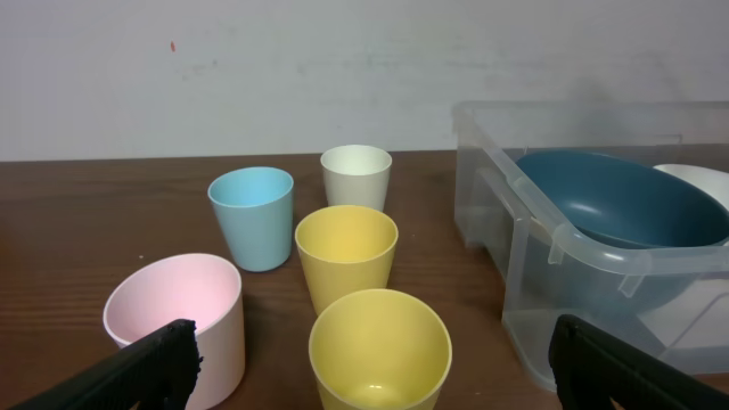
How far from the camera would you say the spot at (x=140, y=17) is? 496mm
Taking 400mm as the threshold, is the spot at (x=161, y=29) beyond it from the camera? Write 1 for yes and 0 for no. 1
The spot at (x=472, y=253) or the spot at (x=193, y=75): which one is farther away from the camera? The spot at (x=193, y=75)
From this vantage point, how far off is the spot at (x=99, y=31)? 500mm
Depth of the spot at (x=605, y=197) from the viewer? 382mm
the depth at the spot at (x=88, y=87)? 534mm
